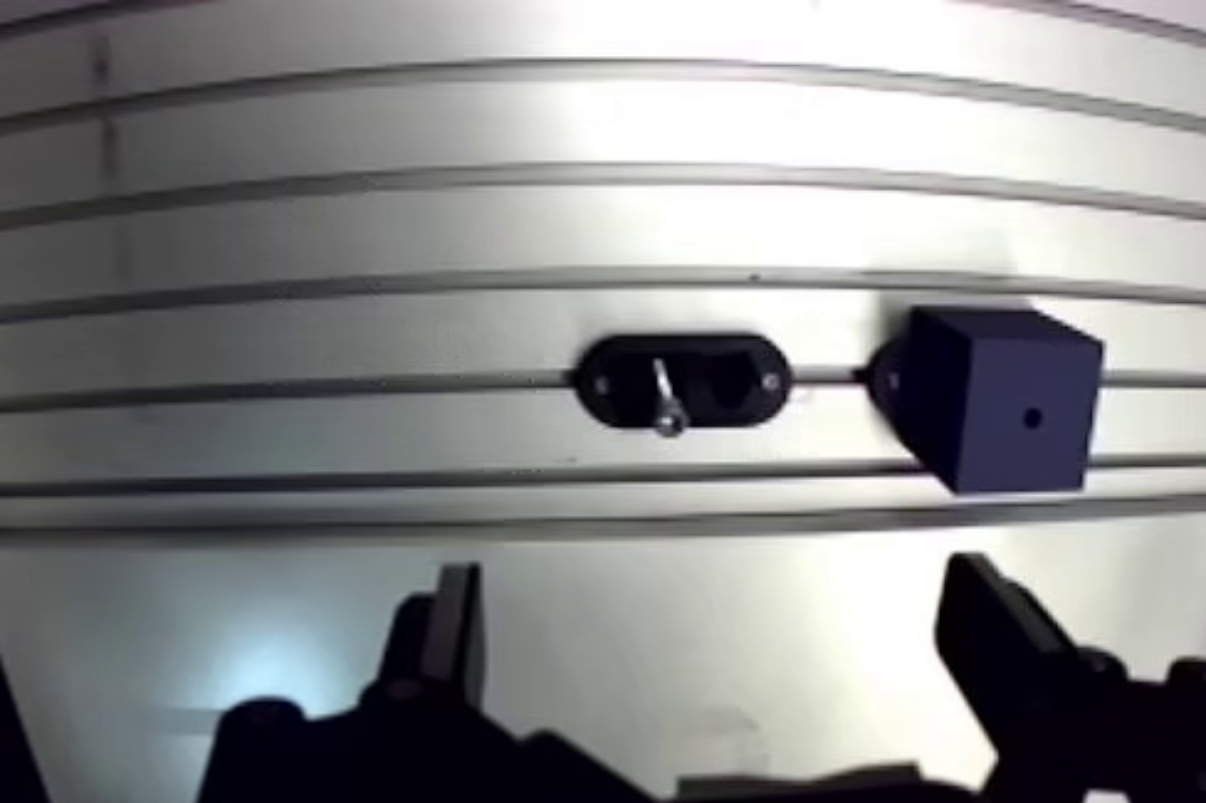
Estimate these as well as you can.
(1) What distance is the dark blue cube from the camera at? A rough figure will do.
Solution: 394 mm
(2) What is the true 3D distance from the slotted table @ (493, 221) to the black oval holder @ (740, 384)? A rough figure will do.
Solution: 139 mm
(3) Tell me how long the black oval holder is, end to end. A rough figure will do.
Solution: 109 mm
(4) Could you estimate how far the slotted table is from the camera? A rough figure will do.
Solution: 431 mm
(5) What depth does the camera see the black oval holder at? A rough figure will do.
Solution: 442 mm
